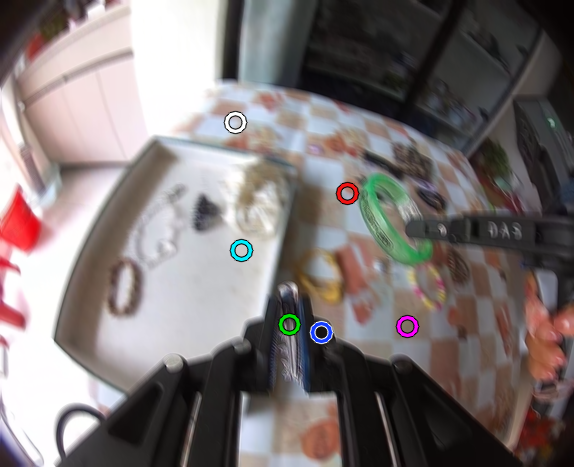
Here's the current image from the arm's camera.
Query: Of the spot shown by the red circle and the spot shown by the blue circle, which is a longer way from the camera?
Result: spot shown by the red circle
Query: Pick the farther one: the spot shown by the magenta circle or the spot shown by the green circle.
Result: spot shown by the magenta circle
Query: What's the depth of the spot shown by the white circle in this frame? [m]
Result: 0.340
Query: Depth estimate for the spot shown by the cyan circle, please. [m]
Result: 0.233
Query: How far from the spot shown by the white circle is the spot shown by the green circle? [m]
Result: 0.357
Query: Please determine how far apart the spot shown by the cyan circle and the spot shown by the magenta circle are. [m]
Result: 0.215
